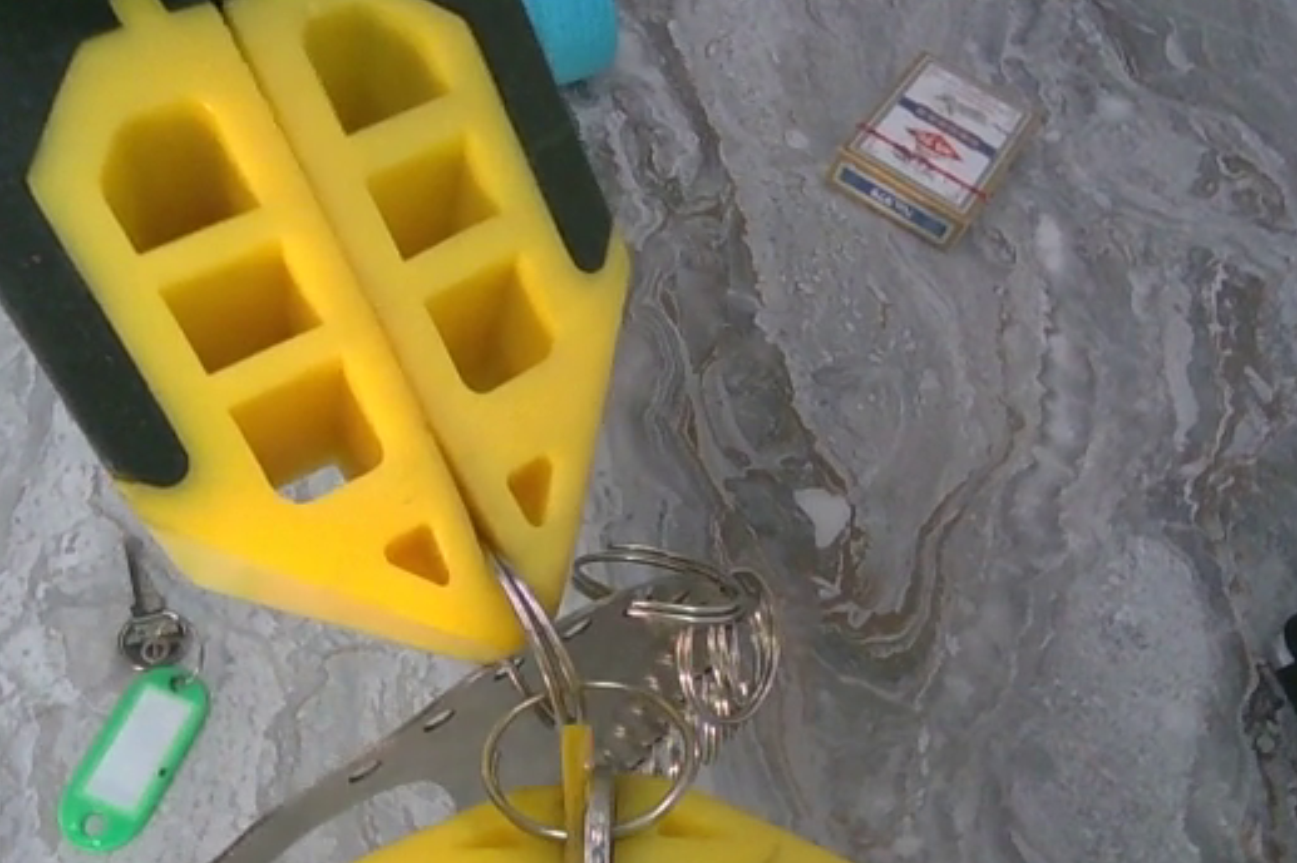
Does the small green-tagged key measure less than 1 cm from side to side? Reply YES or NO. NO
